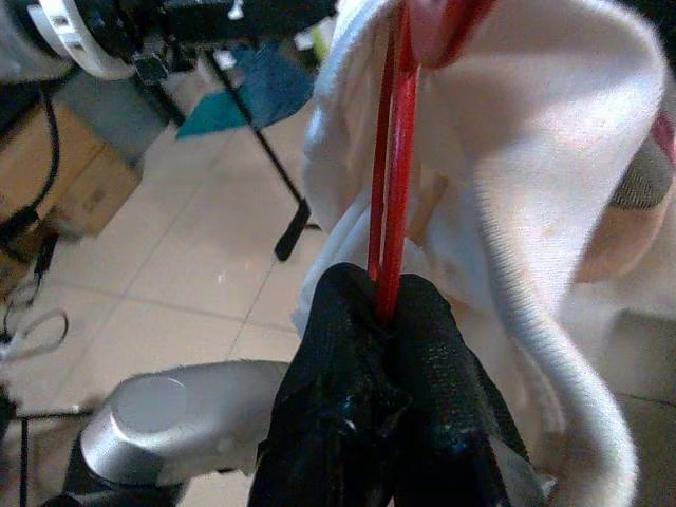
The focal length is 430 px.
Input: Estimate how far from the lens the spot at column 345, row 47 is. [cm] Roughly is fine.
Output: 9cm.
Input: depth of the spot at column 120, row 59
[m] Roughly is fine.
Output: 0.23m.
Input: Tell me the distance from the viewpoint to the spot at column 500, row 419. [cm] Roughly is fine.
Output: 6cm.
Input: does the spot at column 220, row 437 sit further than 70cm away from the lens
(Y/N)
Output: N.
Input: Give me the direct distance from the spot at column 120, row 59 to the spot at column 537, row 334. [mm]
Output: 252mm.
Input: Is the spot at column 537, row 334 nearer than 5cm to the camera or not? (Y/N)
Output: N.
